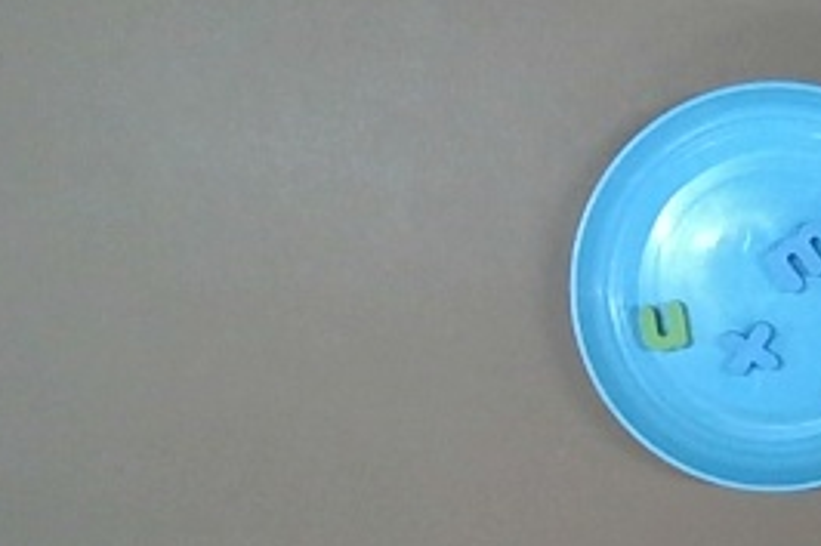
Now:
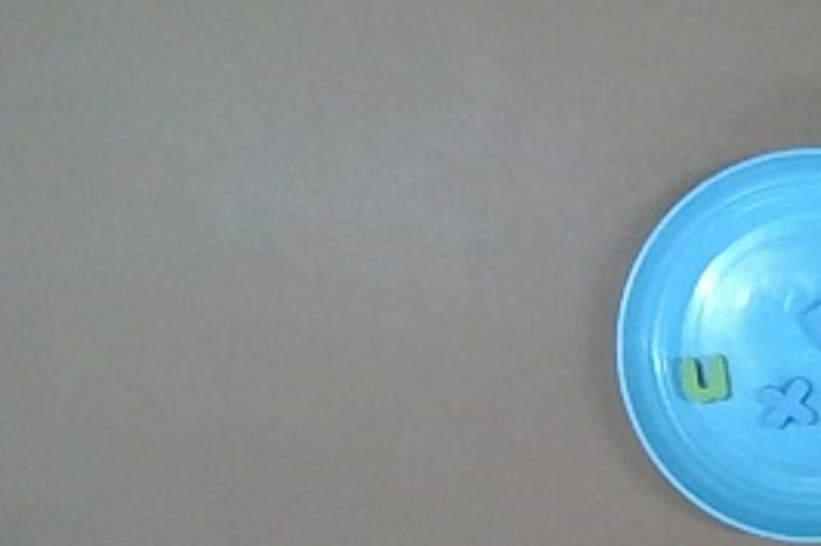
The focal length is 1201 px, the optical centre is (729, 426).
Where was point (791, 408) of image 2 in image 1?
[754, 354]
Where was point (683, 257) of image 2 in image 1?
[636, 201]
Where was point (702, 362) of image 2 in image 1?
[660, 310]
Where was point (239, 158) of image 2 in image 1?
[174, 118]
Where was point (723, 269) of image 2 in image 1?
[679, 212]
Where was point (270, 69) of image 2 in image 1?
[200, 23]
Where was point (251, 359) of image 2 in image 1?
[200, 325]
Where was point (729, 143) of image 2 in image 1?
[680, 80]
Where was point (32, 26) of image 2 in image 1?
out of view
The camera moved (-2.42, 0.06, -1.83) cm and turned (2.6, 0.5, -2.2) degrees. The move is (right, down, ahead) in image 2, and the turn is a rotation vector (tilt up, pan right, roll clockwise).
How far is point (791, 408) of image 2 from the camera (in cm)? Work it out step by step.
Match in image 1: (754, 354)
Lens distortion: small
Without the rotation = (754, 354) rotated by (-2.6, -0.5, 2.2) degrees = (745, 409)
Disparity in x = 745 − 791 = -46 px
Pixels from centre = 745 − 729 = 16 px
Depth = (focal length × move right − pixels from centre × move ahead) / disparity = (1201 × (-2.42) − 16 × (-1.83)) / (-46) = (-2906.42 − (-29.28)) / (-46) = -2877.14 / (-46) = 62.5 cm
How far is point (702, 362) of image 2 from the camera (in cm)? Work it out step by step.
Match in image 1: (660, 310)
Lens distortion: small
Without the rotation = (660, 310) rotated by (-2.6, -0.5, 2.2) degrees = (653, 362)
Disparity in x = 653 − 702 = -49 px
Pixels from centre = 653 − 729 = -76 px
Depth = (focal length × move right − pixels from centre × move ahead) / disparity = (1201 × (-2.42) − (-76) × (-1.83)) / (-49) = (-2906.42 − 139.08) / (-49) = -3045.5 / (-49) = 62.2 cm
